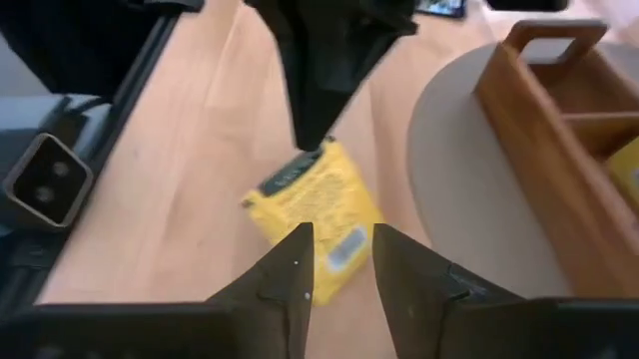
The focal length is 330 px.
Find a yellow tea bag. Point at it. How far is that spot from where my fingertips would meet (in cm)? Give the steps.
Where the fingertips would meet: pixel (348, 237), depth ≈ 10.9 cm
Yellow tea bag: pixel (314, 192), depth ≈ 17.6 cm
Forward = object depth - fingertip depth = 17.6 - 10.9 = 6.7 cm
Right of the fingertips ≈ -1.2 cm
Down from the fingertips ≈ -1.2 cm
Straight-line distance = √(forward² + right² + down²) = √(6.7² + (-1.2)² + (-1.2)²) = 6.9 cm
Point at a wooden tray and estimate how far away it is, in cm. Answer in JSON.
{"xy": [544, 96], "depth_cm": 21.3}
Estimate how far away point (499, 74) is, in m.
0.249
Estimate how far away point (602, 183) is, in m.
0.171
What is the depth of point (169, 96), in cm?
27.4
